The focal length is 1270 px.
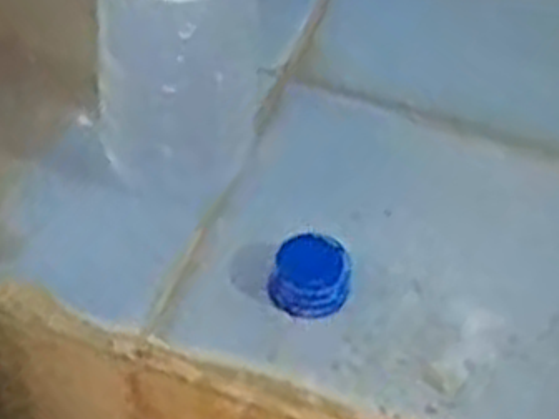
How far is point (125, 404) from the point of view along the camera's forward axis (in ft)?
2.08

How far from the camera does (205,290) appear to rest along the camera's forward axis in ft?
2.08

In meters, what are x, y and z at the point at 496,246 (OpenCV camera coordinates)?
(0.106, 0.018, 0.646)

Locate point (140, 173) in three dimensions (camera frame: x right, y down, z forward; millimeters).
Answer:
(-73, -19, 668)

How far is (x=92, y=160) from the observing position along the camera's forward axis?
678 mm

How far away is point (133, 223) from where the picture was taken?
27.09 inches

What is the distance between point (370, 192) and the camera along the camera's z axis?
660 millimetres

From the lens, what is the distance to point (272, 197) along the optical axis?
651mm

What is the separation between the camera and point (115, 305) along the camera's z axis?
706mm

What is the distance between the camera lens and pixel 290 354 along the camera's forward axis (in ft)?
2.01

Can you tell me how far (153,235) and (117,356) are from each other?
97 millimetres

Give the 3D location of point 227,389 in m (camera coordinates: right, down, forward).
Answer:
(-0.025, 0.085, 0.607)

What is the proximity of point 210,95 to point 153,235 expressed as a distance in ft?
0.31

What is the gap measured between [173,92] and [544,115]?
1.022ft

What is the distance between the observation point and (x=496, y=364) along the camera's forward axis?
618mm

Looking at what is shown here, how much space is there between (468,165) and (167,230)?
163mm
